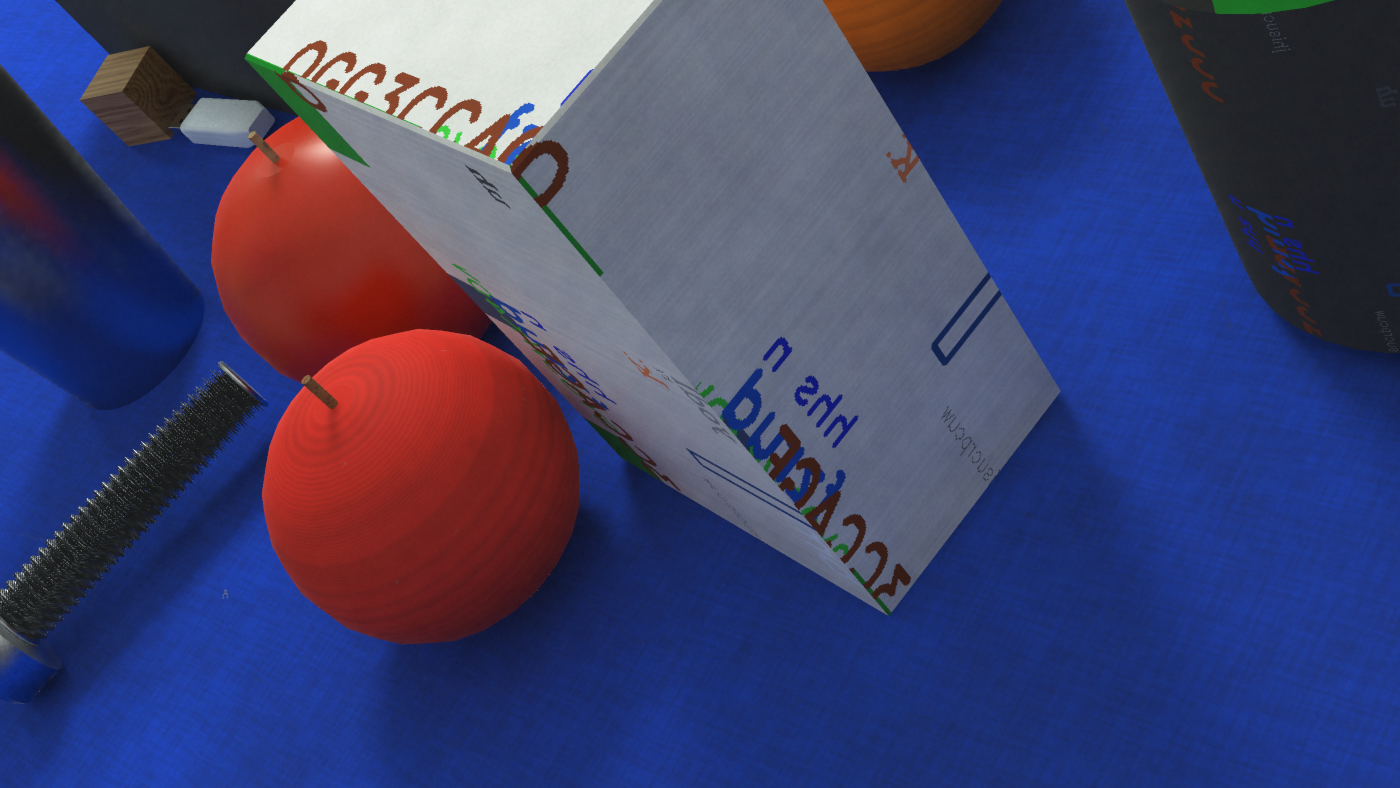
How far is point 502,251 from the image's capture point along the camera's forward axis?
342 millimetres

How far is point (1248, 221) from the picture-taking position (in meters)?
0.348

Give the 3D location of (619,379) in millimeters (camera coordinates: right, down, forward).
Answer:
(-17, -3, 370)

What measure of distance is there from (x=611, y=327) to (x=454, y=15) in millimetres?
64

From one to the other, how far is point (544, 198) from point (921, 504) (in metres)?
0.128

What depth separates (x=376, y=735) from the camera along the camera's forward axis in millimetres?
443

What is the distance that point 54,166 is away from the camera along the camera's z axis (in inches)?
21.39

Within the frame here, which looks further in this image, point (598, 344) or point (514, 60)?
point (598, 344)

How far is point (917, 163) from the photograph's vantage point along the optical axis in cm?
34.5

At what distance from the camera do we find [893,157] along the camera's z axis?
34.0cm

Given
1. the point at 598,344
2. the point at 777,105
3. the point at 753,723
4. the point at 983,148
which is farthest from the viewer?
the point at 983,148

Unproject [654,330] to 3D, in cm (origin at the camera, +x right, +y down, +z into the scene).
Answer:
(-0.8, -1.1, 31.7)

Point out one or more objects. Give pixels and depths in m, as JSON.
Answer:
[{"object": "box", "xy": [694, 250], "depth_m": 0.316}, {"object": "USB stick", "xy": [222, 122], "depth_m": 0.652}]

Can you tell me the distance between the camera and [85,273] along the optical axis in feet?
1.818

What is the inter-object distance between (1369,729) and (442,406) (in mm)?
206

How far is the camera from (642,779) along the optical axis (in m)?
0.394

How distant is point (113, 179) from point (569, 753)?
0.383 m

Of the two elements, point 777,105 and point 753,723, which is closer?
point 777,105
